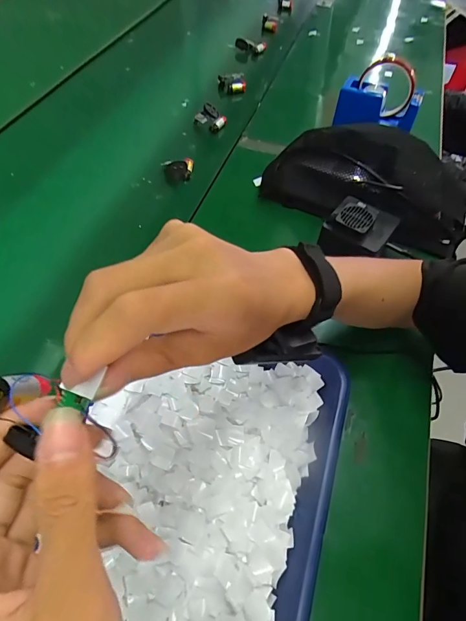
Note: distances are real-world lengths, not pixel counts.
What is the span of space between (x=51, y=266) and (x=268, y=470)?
0.504 metres

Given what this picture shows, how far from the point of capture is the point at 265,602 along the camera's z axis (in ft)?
0.887

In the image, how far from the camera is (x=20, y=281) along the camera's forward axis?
0.592m

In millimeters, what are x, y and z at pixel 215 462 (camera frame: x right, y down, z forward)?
(-15, 137, 327)

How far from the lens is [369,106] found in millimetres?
613

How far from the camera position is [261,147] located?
0.639 metres

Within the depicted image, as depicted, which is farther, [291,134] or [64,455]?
[291,134]

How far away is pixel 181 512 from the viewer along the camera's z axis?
0.306m

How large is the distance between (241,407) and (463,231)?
1.331 feet

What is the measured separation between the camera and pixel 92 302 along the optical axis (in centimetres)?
15.1

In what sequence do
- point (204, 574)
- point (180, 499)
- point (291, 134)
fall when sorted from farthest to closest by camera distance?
1. point (291, 134)
2. point (180, 499)
3. point (204, 574)

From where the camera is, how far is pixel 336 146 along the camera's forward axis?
508 millimetres

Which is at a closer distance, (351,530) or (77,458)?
(77,458)

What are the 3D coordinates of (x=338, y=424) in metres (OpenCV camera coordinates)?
(0.099, 0.107, 0.338)

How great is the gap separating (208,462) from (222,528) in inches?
2.06

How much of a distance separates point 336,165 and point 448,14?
151.1 centimetres

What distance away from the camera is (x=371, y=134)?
50.7 cm

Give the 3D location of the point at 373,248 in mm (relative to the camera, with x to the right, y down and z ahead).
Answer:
(170, -76, 438)

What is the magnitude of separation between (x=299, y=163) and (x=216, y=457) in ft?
1.346

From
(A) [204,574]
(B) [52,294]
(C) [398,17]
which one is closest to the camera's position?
(A) [204,574]

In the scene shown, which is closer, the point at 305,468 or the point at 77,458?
the point at 77,458

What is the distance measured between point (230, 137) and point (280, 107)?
0.199 m

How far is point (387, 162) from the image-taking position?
527 millimetres
